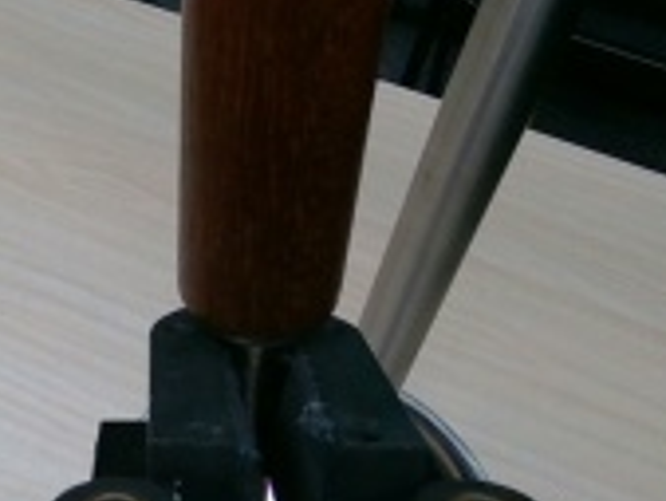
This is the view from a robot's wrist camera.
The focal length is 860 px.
Query: The point at <230, 128> vs the point at <541, 13>: is the first one farther from the camera?
Result: No
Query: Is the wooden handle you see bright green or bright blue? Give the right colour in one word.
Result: Brown
Query: How far away does the utensil handle at <289, 69> sit from the point where this was shot? (Unit: centimeters)
Result: About 8.0 cm
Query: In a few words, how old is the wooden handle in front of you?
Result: Can't tell from a photo.
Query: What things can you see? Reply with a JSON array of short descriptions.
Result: ["brown wooden handle", "metal rod", "dark gripper jaws", "round object with a shiny rim", "pale wood-grain surface"]
